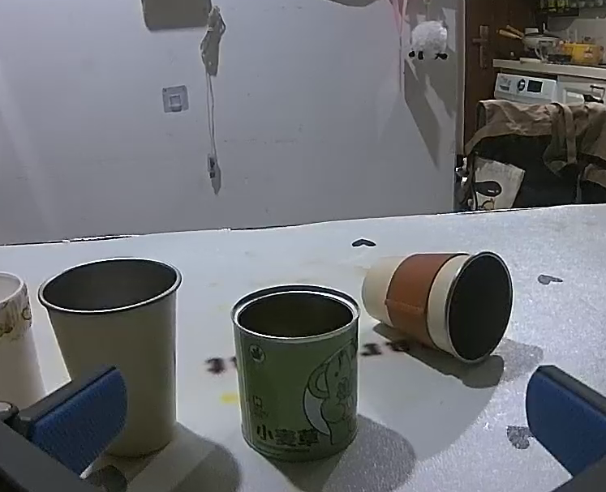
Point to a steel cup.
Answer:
(116, 352)

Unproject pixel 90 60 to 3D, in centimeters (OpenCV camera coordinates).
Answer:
(-46.6, -40.1, 122.0)

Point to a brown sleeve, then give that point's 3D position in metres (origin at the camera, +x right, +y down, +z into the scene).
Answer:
(417,296), at (0.082, 0.036, 0.430)

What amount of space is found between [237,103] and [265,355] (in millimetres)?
1057

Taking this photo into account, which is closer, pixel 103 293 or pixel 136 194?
pixel 103 293

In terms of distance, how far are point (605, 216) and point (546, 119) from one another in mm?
659

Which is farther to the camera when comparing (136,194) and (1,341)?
(136,194)

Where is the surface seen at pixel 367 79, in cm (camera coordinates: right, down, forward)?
(14.3, -37.3, 132.2)

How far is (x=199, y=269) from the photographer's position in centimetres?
63.7

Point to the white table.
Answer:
[246,254]

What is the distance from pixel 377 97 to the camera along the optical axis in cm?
133.7

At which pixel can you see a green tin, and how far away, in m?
(296, 384), 0.319 m

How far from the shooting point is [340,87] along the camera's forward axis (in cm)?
131.9

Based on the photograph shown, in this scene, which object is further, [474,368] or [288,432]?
[474,368]

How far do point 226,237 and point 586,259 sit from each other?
42.2 cm

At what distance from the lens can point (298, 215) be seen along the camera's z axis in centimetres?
139.6

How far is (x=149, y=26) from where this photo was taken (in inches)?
47.93

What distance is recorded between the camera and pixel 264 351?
1.039ft

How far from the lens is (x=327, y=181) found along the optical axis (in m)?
1.38

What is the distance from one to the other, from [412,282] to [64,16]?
1088 mm

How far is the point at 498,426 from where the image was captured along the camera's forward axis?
1.165ft
